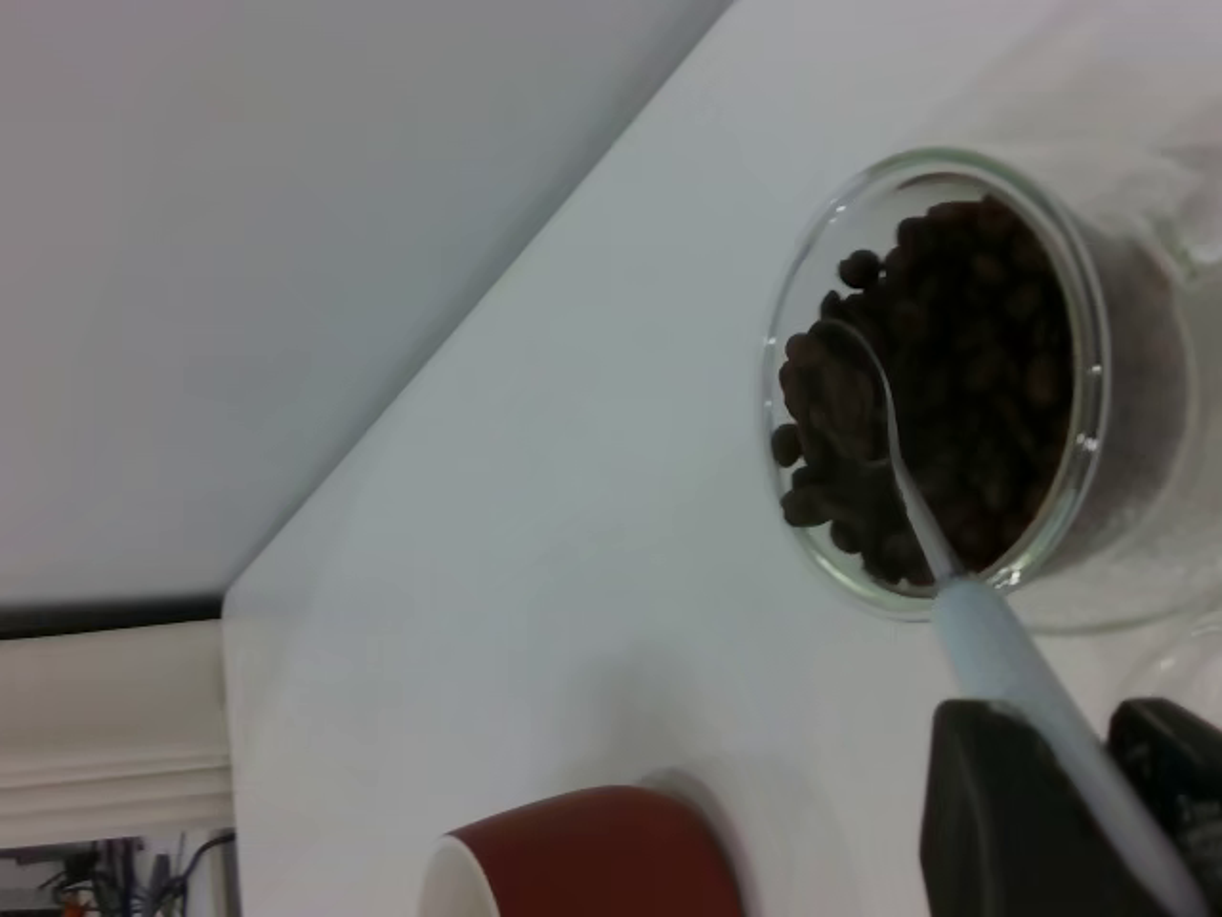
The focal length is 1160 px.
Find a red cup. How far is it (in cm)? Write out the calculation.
Pixel: (608, 851)
Endpoints: (436, 852), (720, 852)
Apparent size = 720 - 436 = 284 px
Actual size ≈ 9.4 cm
Depth = focal length · actual size / apparent size = 1160 · 9.4 / 284 = 38.4 cm
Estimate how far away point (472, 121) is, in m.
0.456
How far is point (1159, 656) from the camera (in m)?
0.260
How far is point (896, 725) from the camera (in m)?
0.327
